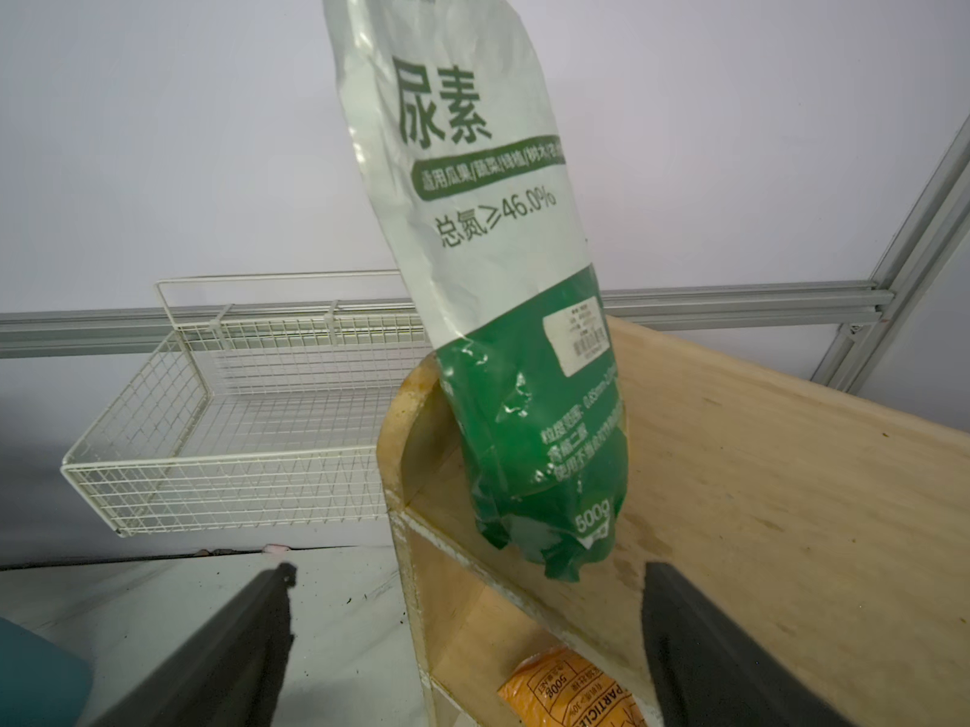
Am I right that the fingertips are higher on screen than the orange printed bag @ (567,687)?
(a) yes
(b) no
(a)
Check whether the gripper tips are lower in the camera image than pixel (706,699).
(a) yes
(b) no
(b)
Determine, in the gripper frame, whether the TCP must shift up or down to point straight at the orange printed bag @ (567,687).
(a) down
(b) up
(a)
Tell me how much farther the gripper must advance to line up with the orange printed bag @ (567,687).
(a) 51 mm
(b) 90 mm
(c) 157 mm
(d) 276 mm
(b)
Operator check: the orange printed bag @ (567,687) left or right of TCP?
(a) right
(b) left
(a)
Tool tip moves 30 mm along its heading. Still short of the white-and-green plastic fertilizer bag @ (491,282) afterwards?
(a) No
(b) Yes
(b)
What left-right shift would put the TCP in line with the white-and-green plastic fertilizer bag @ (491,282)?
Right: 8 mm
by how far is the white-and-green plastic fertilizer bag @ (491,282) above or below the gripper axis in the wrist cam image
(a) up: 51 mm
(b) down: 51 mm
(a)
